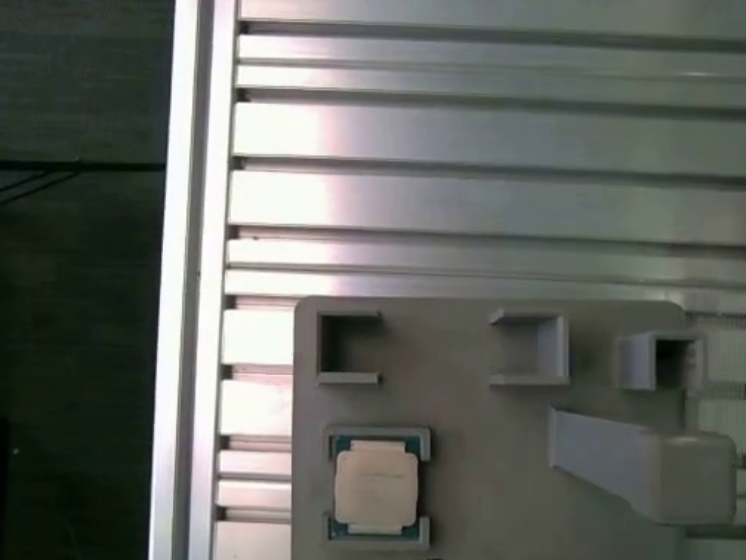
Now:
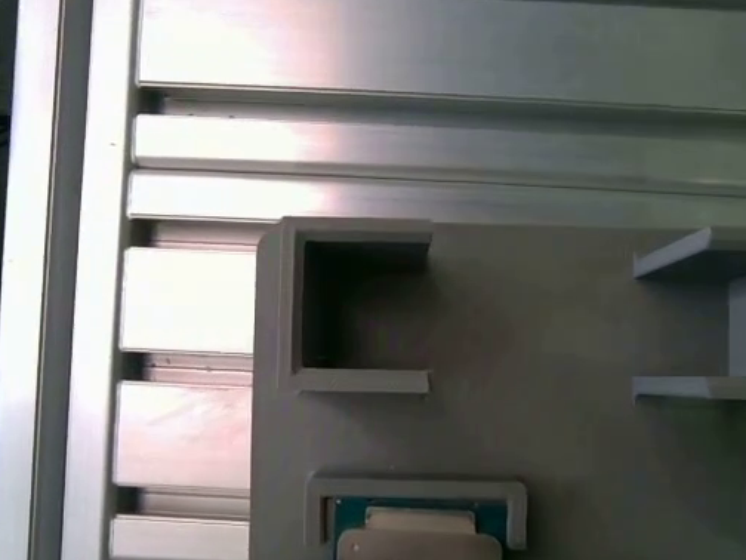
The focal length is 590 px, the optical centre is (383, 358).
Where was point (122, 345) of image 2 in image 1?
[222, 361]
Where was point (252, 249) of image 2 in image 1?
[291, 309]
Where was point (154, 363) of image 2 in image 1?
[237, 370]
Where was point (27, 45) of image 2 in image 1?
[171, 203]
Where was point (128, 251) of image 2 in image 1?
[225, 312]
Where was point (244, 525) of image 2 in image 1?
[289, 454]
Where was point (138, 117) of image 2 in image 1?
[229, 241]
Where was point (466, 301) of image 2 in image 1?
[402, 337]
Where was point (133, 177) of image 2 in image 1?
[227, 272]
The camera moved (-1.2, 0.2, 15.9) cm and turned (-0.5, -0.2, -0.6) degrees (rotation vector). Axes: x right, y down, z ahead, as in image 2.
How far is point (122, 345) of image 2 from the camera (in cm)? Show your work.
Match in image 1: (222, 361)
Lens distortion: small
Corrected for the turn = (222, 361) rotated by (0.5, 0.2, 0.6) degrees = (224, 354)
Disparity in x = 224 - 122 = 102 px
Pixels from centre = 224 - 383 = -159 px
Depth = (focal length · move right - pixels from centre · move ahead) / disparity = (590 · (-1.2) - (-159) · 15.9) / 102 = (-708 - (-2528.1)) / 102 = 1820.1 / 102 = 17.8 cm
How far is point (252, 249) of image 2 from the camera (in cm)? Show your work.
Match in image 1: (291, 309)
Lens distortion: small
Corrected for the turn = (291, 309) rotated by (0.5, 0.2, 0.6) degrees = (294, 303)
Disparity in y = 303 - 249 = 54 px
Pixels from centre = 303 - 358 = -55 px
Depth = (focal length · move down - pixels from centre · move ahead) / disparity = (590 · 0.2 - (-55) · 15.9) / 54 = (118 - (-874.5)) / 54 = 992.5 / 54 = 18.4 cm
